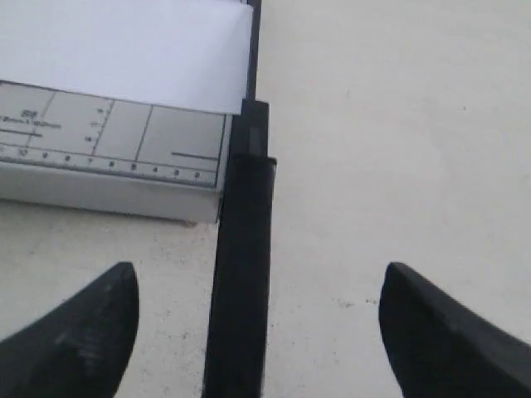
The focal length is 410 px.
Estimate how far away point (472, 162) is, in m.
0.291
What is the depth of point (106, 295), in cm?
9.4
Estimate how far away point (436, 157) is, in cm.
28.9
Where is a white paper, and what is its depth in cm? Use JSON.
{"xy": [172, 53], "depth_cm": 25.2}
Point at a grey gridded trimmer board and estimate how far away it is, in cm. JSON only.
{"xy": [76, 149], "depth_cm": 19.8}
